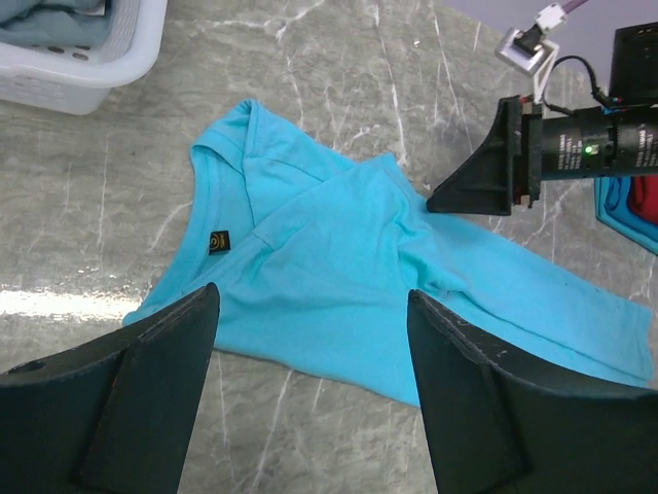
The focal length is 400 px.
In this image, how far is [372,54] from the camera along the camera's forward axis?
463 millimetres

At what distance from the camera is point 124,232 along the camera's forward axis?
29.6 centimetres

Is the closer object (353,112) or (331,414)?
(331,414)

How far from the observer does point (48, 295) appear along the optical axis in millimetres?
265

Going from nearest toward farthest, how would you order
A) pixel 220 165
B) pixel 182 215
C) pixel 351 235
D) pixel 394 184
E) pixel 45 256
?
pixel 45 256 < pixel 182 215 < pixel 220 165 < pixel 351 235 < pixel 394 184

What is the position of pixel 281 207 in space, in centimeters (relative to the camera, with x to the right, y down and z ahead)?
(-4.0, -3.7, 35.1)

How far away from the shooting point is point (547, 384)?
67mm

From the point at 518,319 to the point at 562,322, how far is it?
3.22 inches

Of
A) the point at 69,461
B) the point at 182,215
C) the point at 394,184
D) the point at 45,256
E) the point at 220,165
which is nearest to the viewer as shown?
the point at 69,461

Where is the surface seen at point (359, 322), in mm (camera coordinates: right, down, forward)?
(28, 65, 362)

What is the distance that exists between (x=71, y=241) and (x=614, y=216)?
67.8cm

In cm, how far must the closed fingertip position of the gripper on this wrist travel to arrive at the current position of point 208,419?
19.3

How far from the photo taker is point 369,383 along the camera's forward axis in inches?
13.88

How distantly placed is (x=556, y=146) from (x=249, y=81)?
0.282 metres

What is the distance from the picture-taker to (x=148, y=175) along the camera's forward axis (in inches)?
12.37

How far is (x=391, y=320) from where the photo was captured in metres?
0.377

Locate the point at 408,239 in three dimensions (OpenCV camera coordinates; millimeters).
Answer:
(82, -10, 408)

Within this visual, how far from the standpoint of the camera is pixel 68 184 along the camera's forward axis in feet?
0.941

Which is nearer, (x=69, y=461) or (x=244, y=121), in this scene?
(x=69, y=461)

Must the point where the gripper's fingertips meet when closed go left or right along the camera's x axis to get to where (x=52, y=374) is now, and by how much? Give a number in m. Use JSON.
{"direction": "left", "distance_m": 0.042}

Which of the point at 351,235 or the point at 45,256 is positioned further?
the point at 351,235

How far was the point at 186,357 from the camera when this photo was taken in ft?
0.385

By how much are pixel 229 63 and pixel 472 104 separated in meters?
0.320

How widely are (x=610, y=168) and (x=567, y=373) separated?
0.341 metres

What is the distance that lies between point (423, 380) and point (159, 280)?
233 millimetres

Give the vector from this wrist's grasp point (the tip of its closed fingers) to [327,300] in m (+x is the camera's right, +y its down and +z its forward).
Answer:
(0.006, 0.026, 0.200)

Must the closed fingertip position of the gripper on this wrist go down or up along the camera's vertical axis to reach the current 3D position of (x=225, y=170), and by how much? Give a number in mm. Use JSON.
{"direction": "up", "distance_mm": 85}
